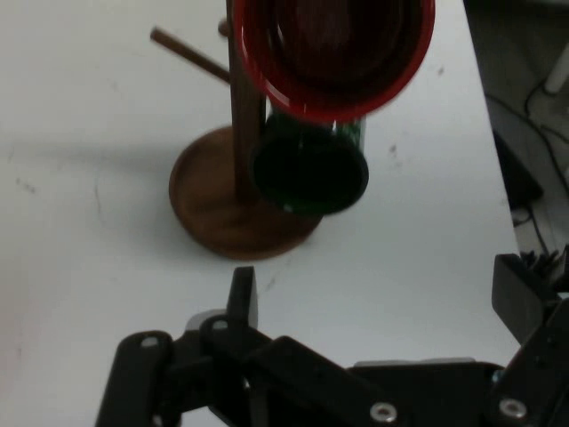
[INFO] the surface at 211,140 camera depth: 20 inches
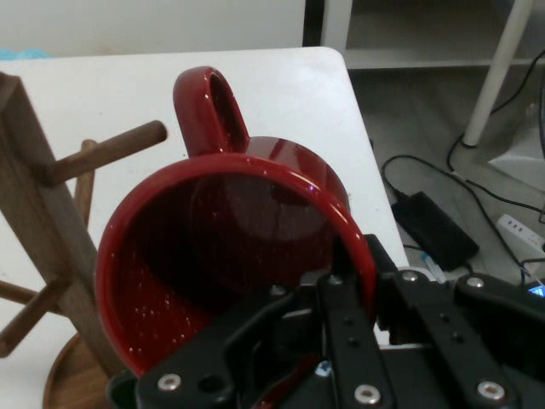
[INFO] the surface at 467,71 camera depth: 66 inches
